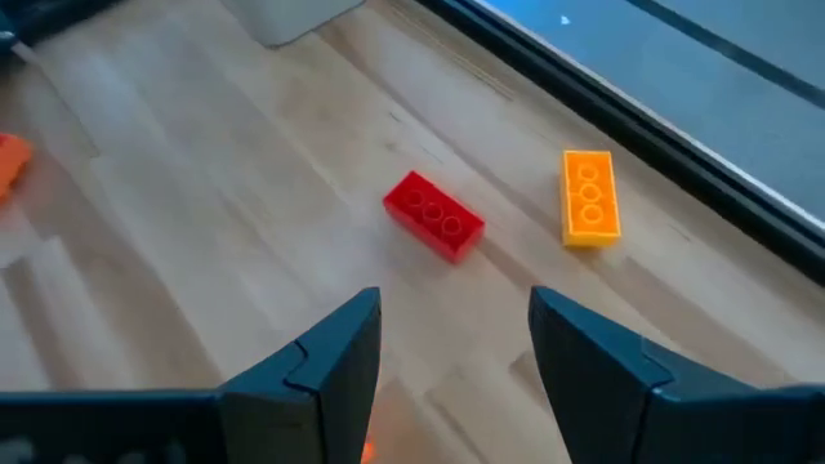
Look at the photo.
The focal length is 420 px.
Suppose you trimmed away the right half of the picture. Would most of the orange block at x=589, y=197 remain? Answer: No.
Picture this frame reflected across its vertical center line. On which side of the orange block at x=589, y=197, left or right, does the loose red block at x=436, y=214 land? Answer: Right.
